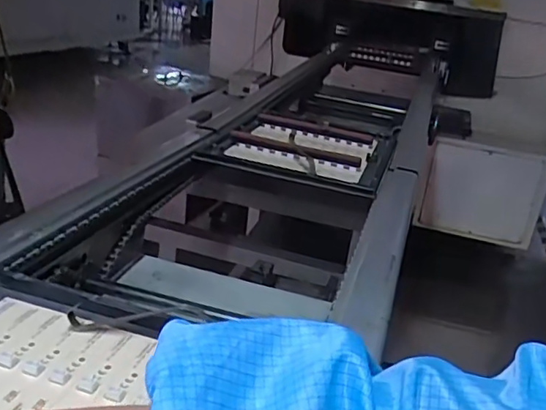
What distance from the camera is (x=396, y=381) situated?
291mm

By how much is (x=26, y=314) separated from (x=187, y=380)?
24.7cm

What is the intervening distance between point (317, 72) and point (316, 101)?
0.10 meters

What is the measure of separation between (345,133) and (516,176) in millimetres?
1039

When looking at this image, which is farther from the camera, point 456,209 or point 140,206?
point 456,209

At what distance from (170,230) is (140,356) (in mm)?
752

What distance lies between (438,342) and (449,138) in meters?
0.78

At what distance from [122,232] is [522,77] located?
144.9 centimetres

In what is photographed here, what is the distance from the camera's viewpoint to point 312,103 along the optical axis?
1.41 metres

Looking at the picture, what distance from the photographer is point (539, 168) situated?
1690 mm

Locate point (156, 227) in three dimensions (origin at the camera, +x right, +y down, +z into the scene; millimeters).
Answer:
(-236, 46, 1140)

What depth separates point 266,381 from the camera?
25.8 cm

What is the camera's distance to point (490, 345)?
6.592ft

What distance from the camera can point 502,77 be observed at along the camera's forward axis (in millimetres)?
1657

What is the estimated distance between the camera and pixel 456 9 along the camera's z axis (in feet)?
5.27

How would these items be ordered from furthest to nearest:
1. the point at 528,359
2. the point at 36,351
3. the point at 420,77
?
1. the point at 420,77
2. the point at 36,351
3. the point at 528,359

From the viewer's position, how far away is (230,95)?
143.0 cm

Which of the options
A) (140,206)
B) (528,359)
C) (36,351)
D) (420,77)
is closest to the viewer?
(528,359)

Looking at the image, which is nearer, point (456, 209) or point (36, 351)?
point (36, 351)

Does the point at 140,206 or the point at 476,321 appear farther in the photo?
the point at 476,321

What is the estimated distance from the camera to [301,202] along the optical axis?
961 mm

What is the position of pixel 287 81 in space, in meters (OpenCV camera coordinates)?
(0.036, -0.304, 1.370)

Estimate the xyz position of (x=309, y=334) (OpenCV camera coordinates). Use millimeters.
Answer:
(19, 67, 280)
